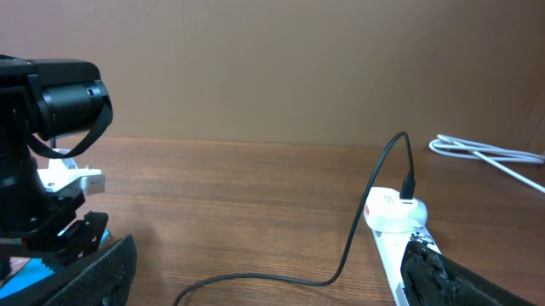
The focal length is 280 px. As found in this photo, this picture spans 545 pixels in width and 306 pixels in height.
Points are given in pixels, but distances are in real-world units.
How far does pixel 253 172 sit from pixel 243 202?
9.8 cm

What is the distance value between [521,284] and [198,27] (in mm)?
629

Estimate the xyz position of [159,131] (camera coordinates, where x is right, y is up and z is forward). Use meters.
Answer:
(-0.263, 0.050, 0.658)

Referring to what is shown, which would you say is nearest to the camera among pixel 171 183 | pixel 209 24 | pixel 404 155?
pixel 171 183

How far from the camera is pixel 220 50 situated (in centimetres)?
56.7

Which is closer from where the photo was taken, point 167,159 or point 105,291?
point 105,291

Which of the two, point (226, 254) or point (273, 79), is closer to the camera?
point (226, 254)

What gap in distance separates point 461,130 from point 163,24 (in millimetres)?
676

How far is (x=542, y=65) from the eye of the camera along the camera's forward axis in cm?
54.0

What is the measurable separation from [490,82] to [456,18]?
159 mm

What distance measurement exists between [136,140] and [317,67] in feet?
1.458

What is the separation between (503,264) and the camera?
1.080ft

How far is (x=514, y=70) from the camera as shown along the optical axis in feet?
1.796

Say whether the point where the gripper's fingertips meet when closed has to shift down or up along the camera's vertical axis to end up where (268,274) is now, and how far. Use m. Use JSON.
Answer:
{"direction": "down", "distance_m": 0.104}

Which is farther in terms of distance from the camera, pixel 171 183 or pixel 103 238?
pixel 171 183

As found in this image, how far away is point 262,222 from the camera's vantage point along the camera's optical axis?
392mm

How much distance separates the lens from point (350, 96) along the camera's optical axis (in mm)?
592

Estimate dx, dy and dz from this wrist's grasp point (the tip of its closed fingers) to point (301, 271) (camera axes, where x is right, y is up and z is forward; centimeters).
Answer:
(3.7, -10.2, 22.0)

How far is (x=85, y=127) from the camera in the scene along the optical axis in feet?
0.880

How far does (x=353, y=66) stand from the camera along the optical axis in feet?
1.852

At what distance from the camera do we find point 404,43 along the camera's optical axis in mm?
539

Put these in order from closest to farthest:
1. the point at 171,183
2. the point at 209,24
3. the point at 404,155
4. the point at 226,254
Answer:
1. the point at 226,254
2. the point at 171,183
3. the point at 209,24
4. the point at 404,155

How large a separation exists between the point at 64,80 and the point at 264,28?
0.388 m

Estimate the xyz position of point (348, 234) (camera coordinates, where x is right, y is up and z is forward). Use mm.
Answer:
(106, -111, 371)

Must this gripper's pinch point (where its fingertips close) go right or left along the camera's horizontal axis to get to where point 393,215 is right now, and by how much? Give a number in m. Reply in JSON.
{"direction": "right", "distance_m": 0.147}

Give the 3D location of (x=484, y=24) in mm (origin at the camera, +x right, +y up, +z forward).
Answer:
(404, 241, 515)

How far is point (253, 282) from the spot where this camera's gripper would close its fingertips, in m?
0.234
